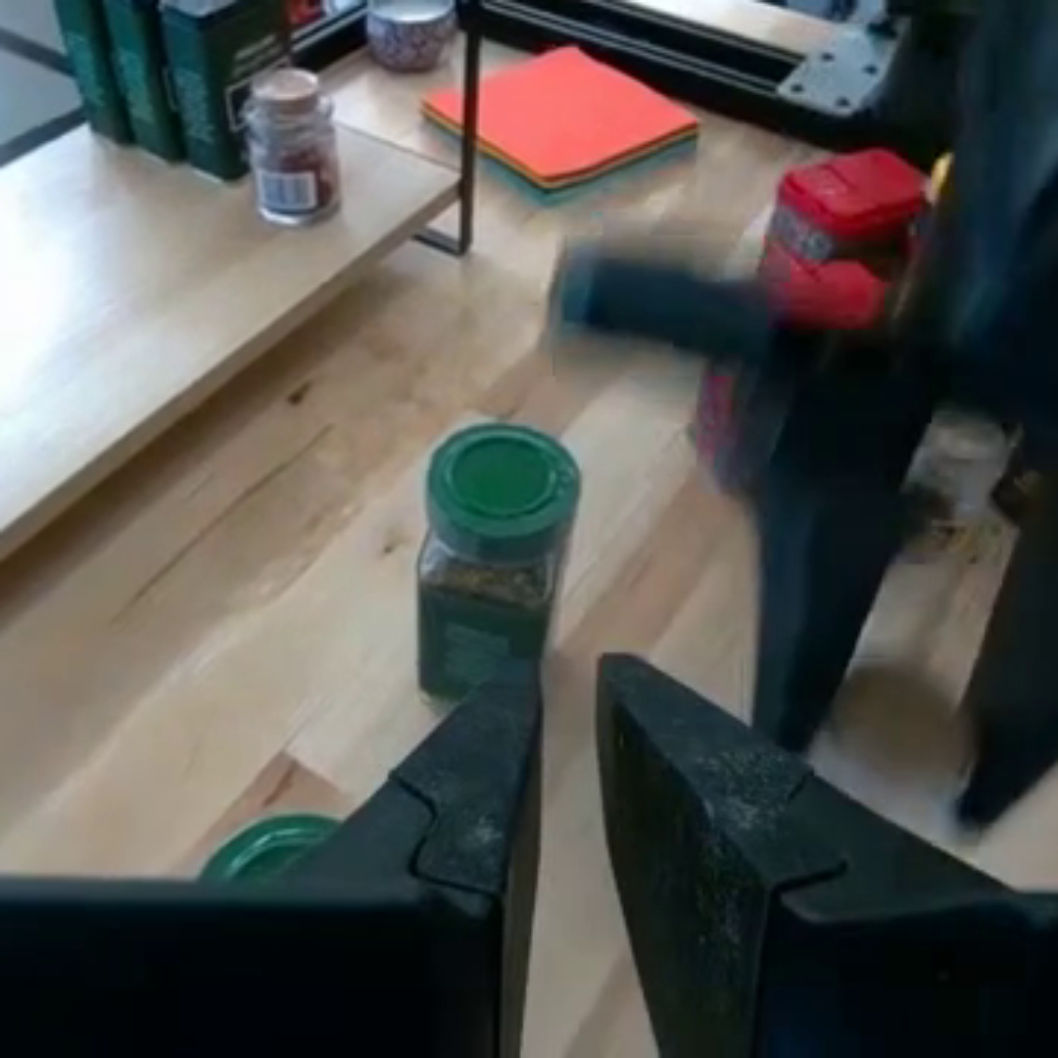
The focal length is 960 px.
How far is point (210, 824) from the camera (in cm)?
31.7
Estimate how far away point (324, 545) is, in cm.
39.2
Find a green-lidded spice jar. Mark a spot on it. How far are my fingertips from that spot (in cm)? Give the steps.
Where the fingertips would meet: pixel (556, 703), depth ≈ 11.0 cm
Green-lidded spice jar: pixel (504, 471), depth ≈ 27.5 cm
Ahead = object depth - fingertip depth = 27.5 - 11.0 = 16.5 cm
Right of the fingertips ≈ 0.0 cm
Down from the fingertips ≈ -3.8 cm
Distance = √(ahead² + right² + down²) = √(16.5² + 0.0² + (-3.8)²) = 16.9 cm
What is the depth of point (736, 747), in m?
0.080
